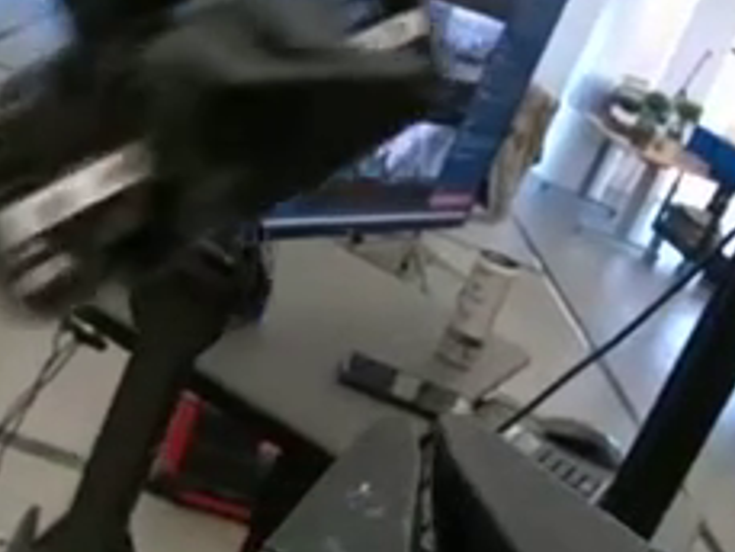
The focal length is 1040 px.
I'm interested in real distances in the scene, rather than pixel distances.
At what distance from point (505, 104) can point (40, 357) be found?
179.1 centimetres

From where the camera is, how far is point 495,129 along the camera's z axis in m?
1.585

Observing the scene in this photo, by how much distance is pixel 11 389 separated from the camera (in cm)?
266.8

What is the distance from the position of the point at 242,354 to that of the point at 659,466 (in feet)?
1.927

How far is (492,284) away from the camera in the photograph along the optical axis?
4.474ft

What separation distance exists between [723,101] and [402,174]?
14.570 feet

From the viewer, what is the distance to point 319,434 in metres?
1.100

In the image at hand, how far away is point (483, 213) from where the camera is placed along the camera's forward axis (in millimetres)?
1722

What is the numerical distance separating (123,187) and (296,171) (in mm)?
49

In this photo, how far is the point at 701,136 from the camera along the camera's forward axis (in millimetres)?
5315

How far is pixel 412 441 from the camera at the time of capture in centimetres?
9.3

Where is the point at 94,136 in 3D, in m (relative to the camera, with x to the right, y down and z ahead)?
(-0.075, -0.038, 0.284)

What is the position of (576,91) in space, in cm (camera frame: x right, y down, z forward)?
(109.1, -96.8, 549.2)

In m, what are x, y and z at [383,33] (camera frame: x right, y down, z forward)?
(0.005, -0.083, 0.357)

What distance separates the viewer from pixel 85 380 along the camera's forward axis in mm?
2863

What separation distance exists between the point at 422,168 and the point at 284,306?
0.285 m

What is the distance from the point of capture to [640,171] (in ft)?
17.958

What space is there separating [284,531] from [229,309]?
2.039 ft

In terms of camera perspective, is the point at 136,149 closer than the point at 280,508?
Yes
